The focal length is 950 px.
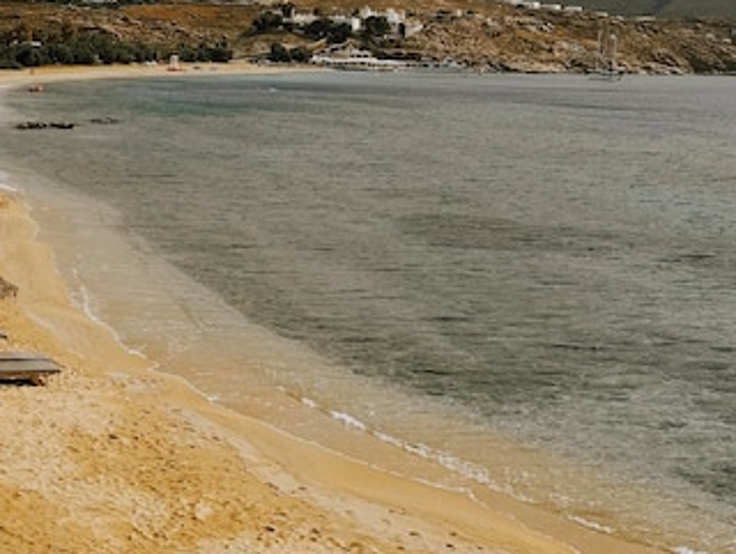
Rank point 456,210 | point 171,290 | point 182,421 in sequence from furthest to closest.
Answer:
point 456,210
point 171,290
point 182,421

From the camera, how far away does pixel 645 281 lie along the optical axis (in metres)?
31.0

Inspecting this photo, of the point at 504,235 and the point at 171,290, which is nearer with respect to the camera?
the point at 171,290

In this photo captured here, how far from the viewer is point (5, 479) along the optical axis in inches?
578

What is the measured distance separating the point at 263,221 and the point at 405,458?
917 inches

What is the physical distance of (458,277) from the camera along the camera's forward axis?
3097cm

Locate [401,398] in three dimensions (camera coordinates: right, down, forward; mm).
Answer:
(703, 2493, 20116)

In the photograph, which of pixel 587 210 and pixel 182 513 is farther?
pixel 587 210

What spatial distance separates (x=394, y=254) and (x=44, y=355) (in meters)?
15.5

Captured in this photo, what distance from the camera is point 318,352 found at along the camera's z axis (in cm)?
2283

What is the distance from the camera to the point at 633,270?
3271 cm

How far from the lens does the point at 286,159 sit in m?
59.3

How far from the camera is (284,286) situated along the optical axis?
28.9 metres

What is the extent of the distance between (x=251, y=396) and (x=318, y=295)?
27.0ft

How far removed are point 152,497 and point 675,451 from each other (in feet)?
30.9

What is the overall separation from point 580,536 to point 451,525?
1962 millimetres

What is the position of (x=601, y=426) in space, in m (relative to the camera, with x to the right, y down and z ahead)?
(4.58, 2.89, 18.94)

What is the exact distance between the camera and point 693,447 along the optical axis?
59.3 ft

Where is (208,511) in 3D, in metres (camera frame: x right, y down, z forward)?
(-2.32, 3.38, 14.36)

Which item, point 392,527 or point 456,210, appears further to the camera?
point 456,210

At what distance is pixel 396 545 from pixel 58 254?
21.1 m

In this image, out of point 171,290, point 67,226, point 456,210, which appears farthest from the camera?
point 456,210

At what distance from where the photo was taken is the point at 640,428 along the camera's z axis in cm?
1890
